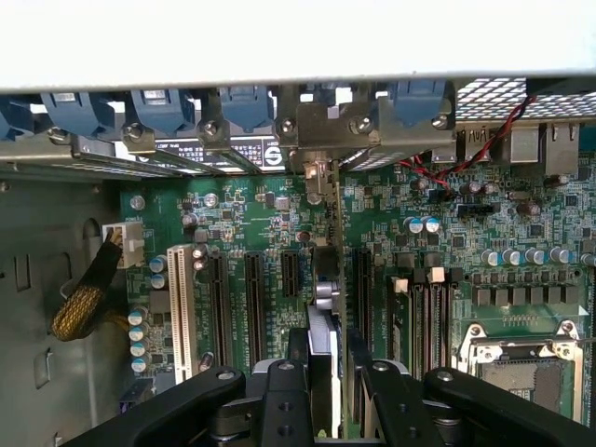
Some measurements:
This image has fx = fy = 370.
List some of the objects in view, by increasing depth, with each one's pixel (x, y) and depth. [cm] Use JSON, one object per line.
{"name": "blue plastic clip", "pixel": [414, 102], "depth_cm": 8.5}
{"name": "blue plastic clip", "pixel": [169, 112], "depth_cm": 8.5}
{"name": "blue plastic clip", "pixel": [88, 115], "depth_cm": 8.5}
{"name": "blue plastic clip", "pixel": [250, 108], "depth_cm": 8.5}
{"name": "cylindrical capacitor", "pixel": [472, 187], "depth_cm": 19.7}
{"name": "white PCI slot", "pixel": [180, 270], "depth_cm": 20.0}
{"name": "cylindrical capacitor", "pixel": [413, 224], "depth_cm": 20.3}
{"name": "cylindrical capacitor", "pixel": [535, 256], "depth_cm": 20.4}
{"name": "cylindrical capacitor", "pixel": [510, 256], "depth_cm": 20.5}
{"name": "cylindrical capacitor", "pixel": [560, 255], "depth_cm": 20.5}
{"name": "cylindrical capacitor", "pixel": [524, 209], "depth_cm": 20.5}
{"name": "cylindrical capacitor", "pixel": [489, 257], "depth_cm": 20.5}
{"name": "cylindrical capacitor", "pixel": [158, 264], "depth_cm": 20.6}
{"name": "cylindrical capacitor", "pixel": [158, 281], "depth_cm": 20.6}
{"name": "cylindrical capacitor", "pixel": [138, 314], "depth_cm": 20.8}
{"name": "cylindrical capacitor", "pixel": [139, 348], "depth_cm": 20.8}
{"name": "black PCI slot", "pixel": [291, 273], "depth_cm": 20.8}
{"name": "black PCI slot", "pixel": [253, 261], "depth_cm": 20.9}
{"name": "black PCI slot", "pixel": [221, 304], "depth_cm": 21.1}

